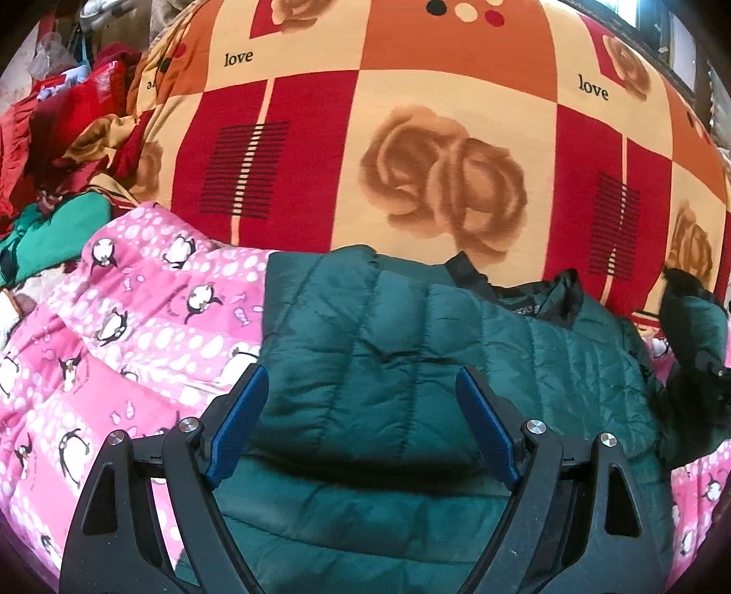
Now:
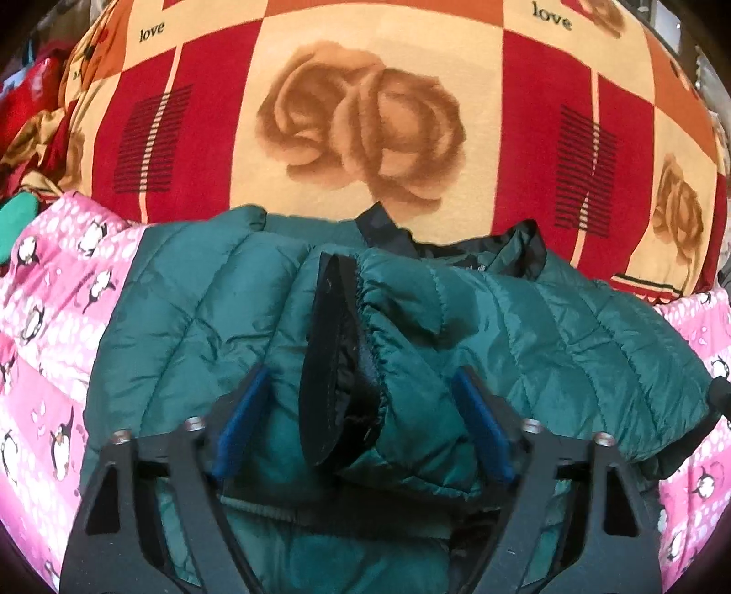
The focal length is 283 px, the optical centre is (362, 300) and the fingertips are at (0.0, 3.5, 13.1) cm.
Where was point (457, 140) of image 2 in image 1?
[521, 204]
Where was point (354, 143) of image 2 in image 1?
[444, 200]
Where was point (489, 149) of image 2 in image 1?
[543, 210]
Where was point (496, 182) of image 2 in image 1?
[547, 238]
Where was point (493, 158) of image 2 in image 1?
[546, 218]
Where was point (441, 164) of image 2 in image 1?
[508, 223]
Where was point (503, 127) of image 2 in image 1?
[555, 192]
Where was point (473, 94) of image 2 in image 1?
[534, 163]
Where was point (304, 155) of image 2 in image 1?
[403, 207]
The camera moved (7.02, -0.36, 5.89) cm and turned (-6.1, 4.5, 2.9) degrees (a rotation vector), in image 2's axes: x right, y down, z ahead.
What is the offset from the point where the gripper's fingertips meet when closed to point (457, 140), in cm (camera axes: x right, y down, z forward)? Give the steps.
In image 1: (521, 204)
Lens distortion: too large to triangulate
Estimated depth ≈ 22.3 cm
Right of the camera ≈ 8.9 cm
Down from the camera ≈ -15.0 cm
Offset = (right, down, depth) - fingertips = (8.9, -15.0, 22.3) - (0.0, 3.5, 13.1) = (8.9, -18.5, 9.2) cm
If I closed now, would that point be between the fingertips? no
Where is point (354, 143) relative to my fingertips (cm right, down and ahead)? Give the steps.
In image 1: (444, 200)
Lens distortion: too large to triangulate
Estimated depth ≈ 23.0 cm
Right of the camera ≈ -0.7 cm
Down from the camera ≈ -14.3 cm
Offset = (right, down, depth) - fingertips = (-0.7, -14.3, 23.0) - (0.0, 3.5, 13.1) = (-0.7, -17.8, 9.9) cm
If I closed now, would that point be between the fingertips? no
